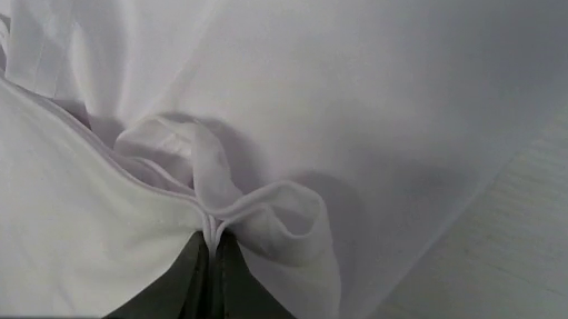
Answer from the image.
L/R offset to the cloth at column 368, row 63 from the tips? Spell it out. right by forty-four millimetres
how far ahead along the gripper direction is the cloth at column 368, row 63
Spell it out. twenty-four millimetres
